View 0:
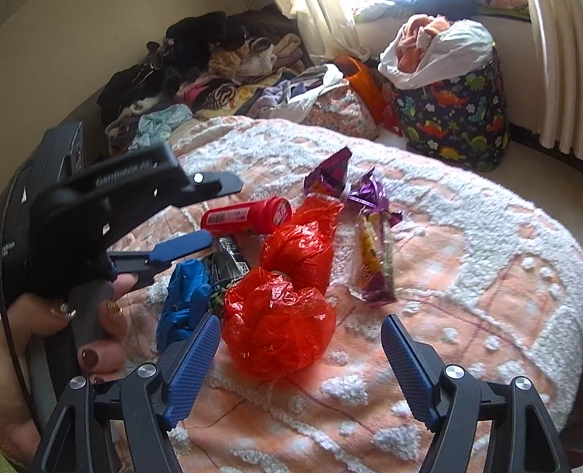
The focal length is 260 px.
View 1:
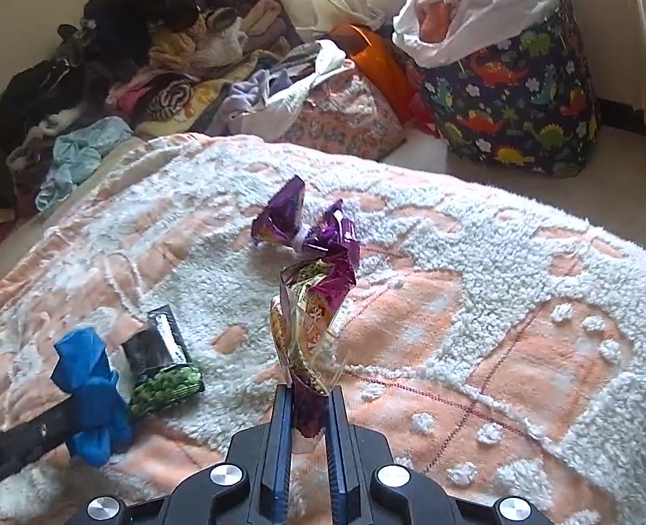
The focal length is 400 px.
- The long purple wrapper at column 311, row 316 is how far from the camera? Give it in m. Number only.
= 0.129
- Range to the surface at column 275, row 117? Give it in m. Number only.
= 1.175
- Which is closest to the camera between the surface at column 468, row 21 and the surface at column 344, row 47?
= surface at column 468, row 21
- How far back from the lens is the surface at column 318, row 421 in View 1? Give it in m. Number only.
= 0.109
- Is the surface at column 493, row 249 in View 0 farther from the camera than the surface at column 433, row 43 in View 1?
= no
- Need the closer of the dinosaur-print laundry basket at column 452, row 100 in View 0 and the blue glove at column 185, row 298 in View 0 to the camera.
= blue glove
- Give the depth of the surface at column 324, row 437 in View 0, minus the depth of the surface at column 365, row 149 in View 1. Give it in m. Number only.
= -1.230
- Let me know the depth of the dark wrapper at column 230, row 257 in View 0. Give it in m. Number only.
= 0.200
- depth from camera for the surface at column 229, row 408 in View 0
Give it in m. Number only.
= 0.133
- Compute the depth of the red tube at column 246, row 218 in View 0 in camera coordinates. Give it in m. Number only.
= 0.211
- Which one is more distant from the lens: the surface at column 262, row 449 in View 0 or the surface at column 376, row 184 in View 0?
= surface at column 376, row 184 in View 0
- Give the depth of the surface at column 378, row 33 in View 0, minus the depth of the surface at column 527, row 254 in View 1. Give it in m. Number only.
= 0.938
